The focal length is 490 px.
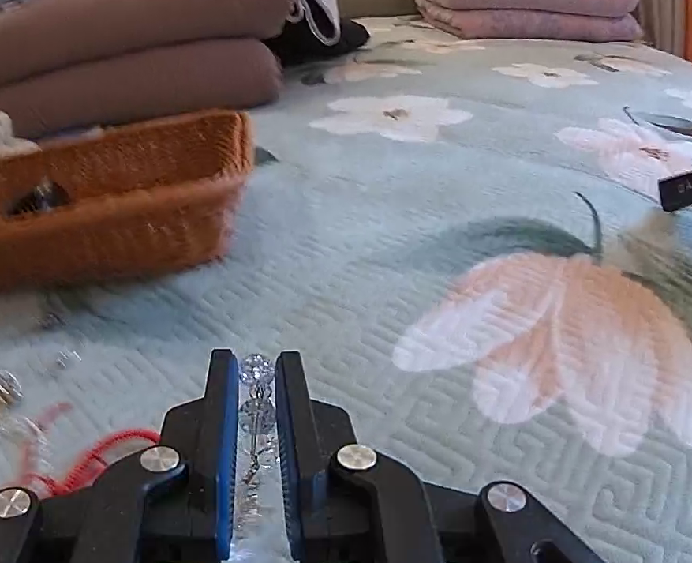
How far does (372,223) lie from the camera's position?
13.71 inches

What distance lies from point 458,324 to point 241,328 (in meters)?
0.12

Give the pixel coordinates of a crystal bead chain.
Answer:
(256,410)

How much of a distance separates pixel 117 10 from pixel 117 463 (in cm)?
69.7

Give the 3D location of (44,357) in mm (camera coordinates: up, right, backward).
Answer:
(-48, -172, -239)

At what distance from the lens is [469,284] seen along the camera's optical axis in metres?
0.28

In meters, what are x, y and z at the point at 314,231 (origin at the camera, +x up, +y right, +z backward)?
(0.035, -0.022, -0.343)

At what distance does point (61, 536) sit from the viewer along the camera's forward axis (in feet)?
0.20

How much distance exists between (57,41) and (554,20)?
1.19 m

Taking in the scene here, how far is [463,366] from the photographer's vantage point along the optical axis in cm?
23.0

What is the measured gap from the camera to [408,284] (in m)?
0.29

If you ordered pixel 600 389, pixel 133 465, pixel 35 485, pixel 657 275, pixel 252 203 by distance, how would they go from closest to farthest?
1. pixel 133 465
2. pixel 35 485
3. pixel 600 389
4. pixel 657 275
5. pixel 252 203

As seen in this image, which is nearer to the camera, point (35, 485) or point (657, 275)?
point (35, 485)

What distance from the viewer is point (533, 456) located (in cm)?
18.5

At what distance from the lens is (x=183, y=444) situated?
3.37 inches

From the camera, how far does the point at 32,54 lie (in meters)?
0.55

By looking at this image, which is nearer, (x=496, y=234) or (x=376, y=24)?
(x=496, y=234)

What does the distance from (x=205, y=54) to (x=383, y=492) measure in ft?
2.23
